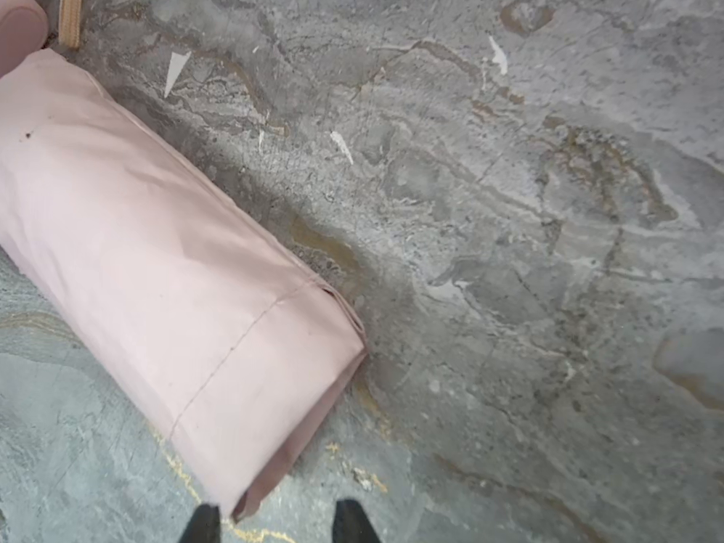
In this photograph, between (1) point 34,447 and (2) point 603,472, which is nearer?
(2) point 603,472

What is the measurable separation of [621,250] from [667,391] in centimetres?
3.6

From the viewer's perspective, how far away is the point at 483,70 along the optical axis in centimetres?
16.4

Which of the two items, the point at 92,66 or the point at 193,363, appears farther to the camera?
the point at 92,66

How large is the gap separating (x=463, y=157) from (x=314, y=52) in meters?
0.068

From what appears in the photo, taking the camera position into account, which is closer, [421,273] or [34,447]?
[421,273]

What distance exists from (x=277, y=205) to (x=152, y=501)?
11.3 cm

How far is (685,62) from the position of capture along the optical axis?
150 millimetres

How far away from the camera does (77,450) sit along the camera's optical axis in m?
0.185

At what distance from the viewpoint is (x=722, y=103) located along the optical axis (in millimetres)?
147

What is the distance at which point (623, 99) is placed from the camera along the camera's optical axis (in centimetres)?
15.3

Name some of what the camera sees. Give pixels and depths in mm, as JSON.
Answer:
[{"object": "pink sleeve", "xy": [155, 284], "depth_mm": 136}]

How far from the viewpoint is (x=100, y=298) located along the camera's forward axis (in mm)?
139

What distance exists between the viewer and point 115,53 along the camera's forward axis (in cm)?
20.6

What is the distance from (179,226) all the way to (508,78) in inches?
4.40

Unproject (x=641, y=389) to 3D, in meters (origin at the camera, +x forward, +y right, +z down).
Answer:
(0.143, 0.071, 0.028)

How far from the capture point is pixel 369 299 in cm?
16.4

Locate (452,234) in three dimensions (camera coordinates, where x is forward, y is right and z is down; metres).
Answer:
(0.160, 0.027, -0.011)
